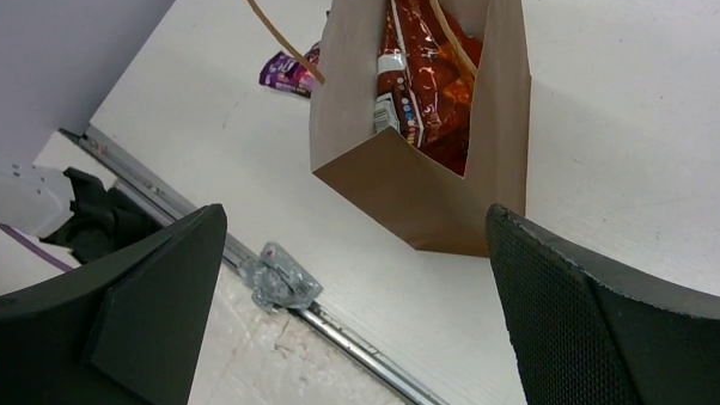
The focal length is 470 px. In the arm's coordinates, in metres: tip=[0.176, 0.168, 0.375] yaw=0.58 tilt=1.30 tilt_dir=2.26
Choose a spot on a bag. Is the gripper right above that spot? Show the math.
Bag: pixel (431, 206)
Spot straight below the gripper: (493, 299)
Error right in the image ≈ -0.017 m
Error up in the image ≈ 0.052 m
Image right, in the arm's axes = (cos(yaw), sin(yaw)) = (cos(0.58), sin(0.58)) = (0.836, 0.548)
Image up, in the arm's axes = (-sin(yaw), cos(yaw)) = (-0.548, 0.836)
Move = error right · image right + error up · image up = -0.017 · (0.836, 0.548) + 0.052 · (-0.548, 0.836) = (-0.043, 0.034) m
New position = tip + move = (0.176, 0.168) + (-0.043, 0.034) = (0.133, 0.202) m
Length of the move = √((-0.043)² + 0.034²) = 0.055 m
Lined up (within 0.02 m)? 0.055 ≥ 0.02, so no
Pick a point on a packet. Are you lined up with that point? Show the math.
Packet: pixel (425, 86)
Spot straight below the gripper: (493, 299)
Error right in the image ≈ -0.015 m
Error up in the image ≈ 0.147 m
Image right, in the arm's axes = (cos(yaw), sin(yaw)) = (cos(0.58), sin(0.58)) = (0.836, 0.548)
Image up, in the arm's axes = (-sin(yaw), cos(yaw)) = (-0.548, 0.836)
Move = error right · image right + error up · image up = -0.015 · (0.836, 0.548) + 0.147 · (-0.548, 0.836) = (-0.093, 0.115) m
New position = tip + move = (0.176, 0.168) + (-0.093, 0.115) = (0.083, 0.283) m
Length of the move = √((-0.093)² + 0.115²) = 0.148 m
Lined up (within 0.02 m)? 0.148 ≥ 0.02, so no
